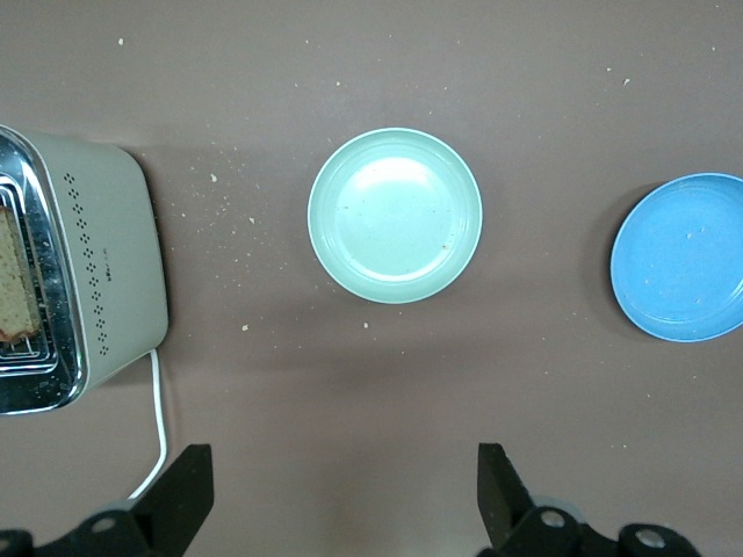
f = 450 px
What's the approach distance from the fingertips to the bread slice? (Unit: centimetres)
Looking down the gripper's axis, the fingertips are behind the bread slice by 19.8 cm.

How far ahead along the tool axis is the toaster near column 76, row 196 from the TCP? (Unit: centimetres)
The axial distance from the jaws to the toaster is 23.7 cm.

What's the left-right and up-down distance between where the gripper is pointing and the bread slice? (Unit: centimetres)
The alignment correction needed for the bread slice in the gripper's frame is 27.7 cm to the left and 2.3 cm up.

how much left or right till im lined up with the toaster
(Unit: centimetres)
Taken left-right from the claw, the toaster is located 25.2 cm to the left.

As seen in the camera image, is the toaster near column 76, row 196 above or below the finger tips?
In the camera image, the toaster near column 76, row 196 is above the finger tips.

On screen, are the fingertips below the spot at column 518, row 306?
Yes.

